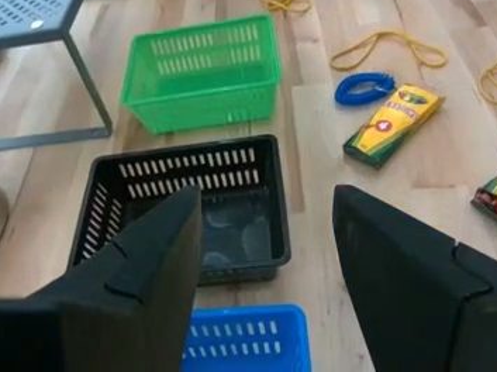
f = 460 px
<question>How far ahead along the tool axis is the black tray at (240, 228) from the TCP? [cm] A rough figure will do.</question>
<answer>Counting only the direction the gripper points, the black tray at (240, 228) is ahead of the jaw tips by 22 centimetres.</answer>
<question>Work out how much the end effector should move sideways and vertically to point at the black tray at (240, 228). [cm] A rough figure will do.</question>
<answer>The lateral and vertical move bringing the gripper in line with the black tray at (240, 228) is 0 centimetres to the left and 15 centimetres down.</answer>
